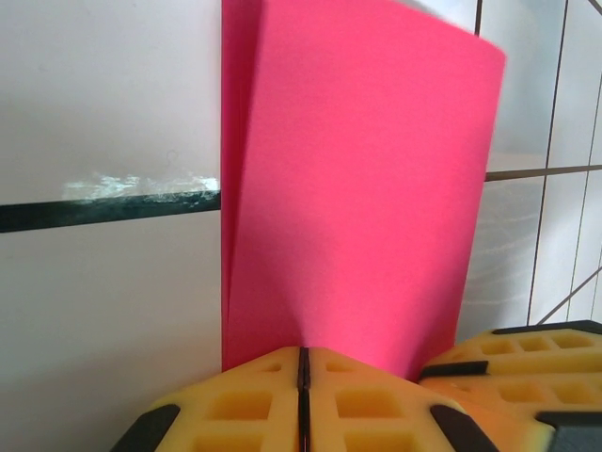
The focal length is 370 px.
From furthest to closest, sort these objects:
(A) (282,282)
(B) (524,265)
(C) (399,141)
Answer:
1. (B) (524,265)
2. (C) (399,141)
3. (A) (282,282)

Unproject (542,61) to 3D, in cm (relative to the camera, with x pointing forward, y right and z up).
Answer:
(18.1, 12.0, 8.2)

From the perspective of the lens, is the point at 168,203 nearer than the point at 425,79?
Yes

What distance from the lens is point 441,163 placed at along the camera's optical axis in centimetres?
12.3

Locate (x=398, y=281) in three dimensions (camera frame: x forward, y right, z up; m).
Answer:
(0.118, 0.031, -0.017)

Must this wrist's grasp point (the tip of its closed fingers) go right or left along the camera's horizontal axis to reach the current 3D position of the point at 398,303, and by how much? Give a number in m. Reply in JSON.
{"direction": "right", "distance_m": 0.030}

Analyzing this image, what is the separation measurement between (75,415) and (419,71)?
0.373 feet

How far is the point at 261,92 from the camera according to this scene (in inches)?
3.02

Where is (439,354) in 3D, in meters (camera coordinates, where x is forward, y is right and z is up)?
(0.137, 0.052, -0.047)

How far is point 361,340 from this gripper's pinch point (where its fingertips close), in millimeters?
24

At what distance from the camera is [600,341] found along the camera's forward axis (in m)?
0.122

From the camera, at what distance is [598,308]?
1.271 feet

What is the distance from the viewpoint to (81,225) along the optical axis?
0.194 ft

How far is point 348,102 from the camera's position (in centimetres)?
9.2

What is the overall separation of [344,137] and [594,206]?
316 millimetres

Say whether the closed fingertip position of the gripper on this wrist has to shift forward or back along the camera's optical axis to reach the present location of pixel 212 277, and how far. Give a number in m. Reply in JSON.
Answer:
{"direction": "back", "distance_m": 0.017}

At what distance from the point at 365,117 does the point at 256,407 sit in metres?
0.073

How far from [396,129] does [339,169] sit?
0.025 metres

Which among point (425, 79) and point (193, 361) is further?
point (425, 79)

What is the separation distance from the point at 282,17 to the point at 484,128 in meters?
0.093

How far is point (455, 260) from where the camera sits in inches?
5.58

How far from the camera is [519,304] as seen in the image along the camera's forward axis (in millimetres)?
211

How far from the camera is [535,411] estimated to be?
0.310 ft

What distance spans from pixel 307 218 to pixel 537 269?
0.652 ft

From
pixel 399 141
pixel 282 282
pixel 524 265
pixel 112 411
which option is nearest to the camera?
pixel 112 411

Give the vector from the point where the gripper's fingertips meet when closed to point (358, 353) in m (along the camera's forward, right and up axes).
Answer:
(0.016, 0.016, -0.003)

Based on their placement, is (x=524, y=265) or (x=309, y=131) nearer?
(x=309, y=131)
